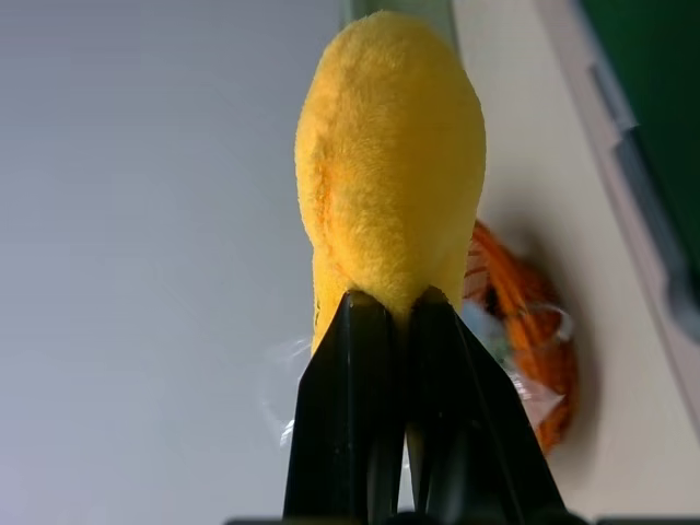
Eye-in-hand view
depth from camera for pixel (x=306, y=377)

The depth of pixel (x=306, y=377) is 6.7 centimetres.

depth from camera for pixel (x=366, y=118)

The depth of pixel (x=366, y=118) is 7.4 centimetres.

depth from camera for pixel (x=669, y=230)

The depth of pixel (x=669, y=230) is 15.8 centimetres.

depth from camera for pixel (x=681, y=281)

The depth of pixel (x=681, y=281) is 15.3 centimetres.

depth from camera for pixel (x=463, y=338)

The depth of pixel (x=463, y=338) is 6.9 centimetres.

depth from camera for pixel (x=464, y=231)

The depth of pixel (x=464, y=231) is 8.7 centimetres.

